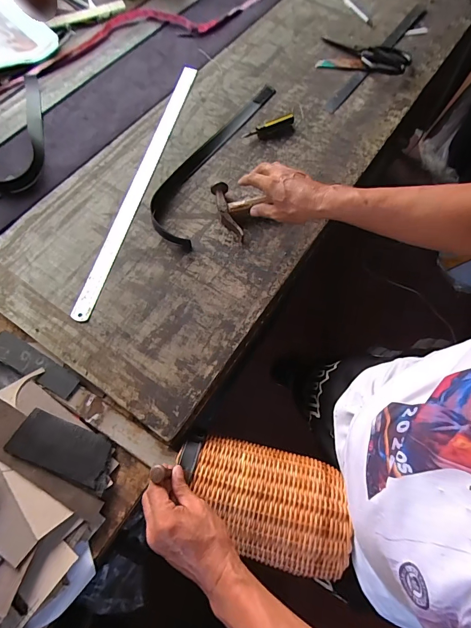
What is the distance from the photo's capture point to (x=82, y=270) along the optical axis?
23.05 inches

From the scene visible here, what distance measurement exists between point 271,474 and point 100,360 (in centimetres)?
30.6

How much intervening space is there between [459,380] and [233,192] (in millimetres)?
511

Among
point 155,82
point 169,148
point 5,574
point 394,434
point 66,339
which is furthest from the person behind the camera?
point 155,82

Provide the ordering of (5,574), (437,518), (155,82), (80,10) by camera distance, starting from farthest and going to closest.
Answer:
(80,10) → (155,82) → (5,574) → (437,518)

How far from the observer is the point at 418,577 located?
0.876ft

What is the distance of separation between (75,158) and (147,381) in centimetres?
48.3

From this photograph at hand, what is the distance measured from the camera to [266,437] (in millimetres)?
1124

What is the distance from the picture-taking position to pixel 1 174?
644mm

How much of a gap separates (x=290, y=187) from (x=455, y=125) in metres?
1.931

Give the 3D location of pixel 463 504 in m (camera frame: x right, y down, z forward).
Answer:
(0.166, 0.138, 0.247)

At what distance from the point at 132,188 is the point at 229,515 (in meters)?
0.580

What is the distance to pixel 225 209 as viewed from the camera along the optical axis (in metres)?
0.611

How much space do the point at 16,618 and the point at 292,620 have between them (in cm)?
35.5

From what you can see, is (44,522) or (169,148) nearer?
(44,522)

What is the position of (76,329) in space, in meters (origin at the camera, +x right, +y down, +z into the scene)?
(-0.253, 0.025, 0.543)

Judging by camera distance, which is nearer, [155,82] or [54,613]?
[54,613]

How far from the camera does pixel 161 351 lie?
0.533 metres

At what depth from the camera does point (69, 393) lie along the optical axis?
51.9 centimetres

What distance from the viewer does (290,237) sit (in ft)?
2.043

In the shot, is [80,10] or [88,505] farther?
[80,10]

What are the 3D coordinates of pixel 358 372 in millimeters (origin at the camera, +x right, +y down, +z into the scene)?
(197, 94, 543)

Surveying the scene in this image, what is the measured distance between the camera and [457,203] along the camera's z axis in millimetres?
397
